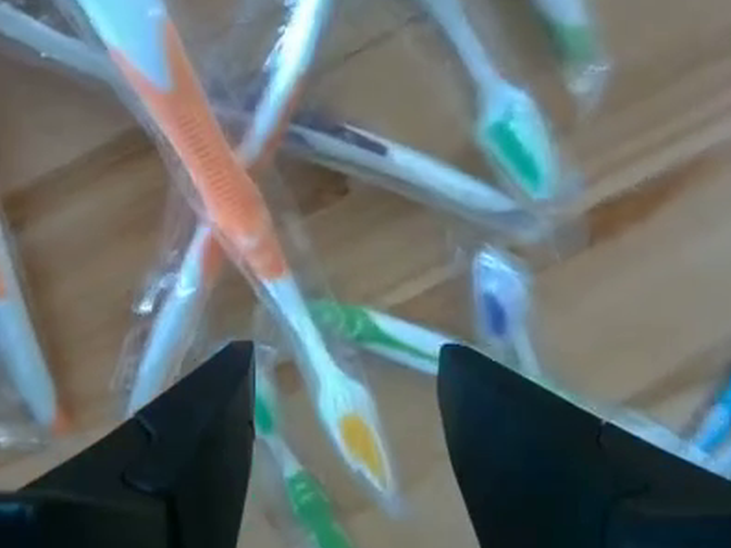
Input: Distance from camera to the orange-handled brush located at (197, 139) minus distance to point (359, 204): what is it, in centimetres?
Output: -5.1
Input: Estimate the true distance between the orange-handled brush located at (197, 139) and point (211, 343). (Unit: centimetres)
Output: 7.5
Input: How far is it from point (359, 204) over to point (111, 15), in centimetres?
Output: 8.6
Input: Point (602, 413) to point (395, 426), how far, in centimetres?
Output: 10.3
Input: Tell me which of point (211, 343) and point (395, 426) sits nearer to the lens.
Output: point (211, 343)
